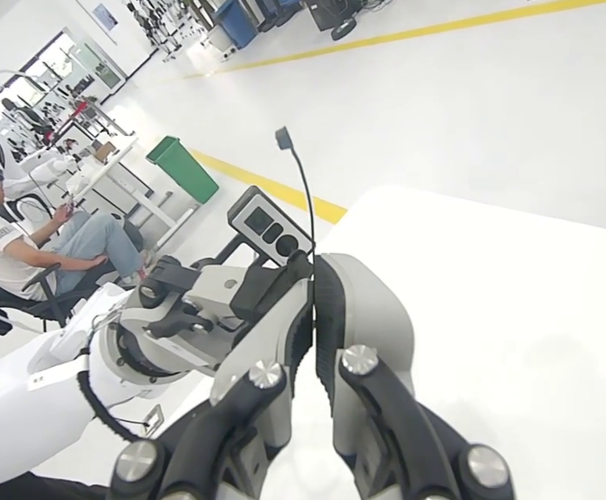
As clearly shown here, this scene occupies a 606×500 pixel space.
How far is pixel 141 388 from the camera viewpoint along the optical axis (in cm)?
25.6

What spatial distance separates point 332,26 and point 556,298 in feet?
12.535

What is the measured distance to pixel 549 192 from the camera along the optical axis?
1212mm

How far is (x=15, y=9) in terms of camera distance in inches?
203.69

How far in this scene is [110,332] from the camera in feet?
0.785

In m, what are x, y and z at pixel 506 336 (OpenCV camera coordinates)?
(0.208, 0.090, 0.344)

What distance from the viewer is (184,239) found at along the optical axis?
8.377 feet

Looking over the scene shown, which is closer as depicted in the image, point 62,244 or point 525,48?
point 525,48

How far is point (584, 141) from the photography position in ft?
4.134

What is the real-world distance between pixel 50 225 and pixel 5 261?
51.0 cm

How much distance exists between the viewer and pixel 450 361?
0.357m

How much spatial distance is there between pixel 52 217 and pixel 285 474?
8.331 feet

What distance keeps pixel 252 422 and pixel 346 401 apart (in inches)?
0.91

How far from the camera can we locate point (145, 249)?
2800 millimetres

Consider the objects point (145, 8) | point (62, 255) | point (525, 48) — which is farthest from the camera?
point (145, 8)

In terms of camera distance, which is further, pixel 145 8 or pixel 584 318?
pixel 145 8

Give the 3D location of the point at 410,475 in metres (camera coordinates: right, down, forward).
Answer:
(0.020, 0.042, 0.060)
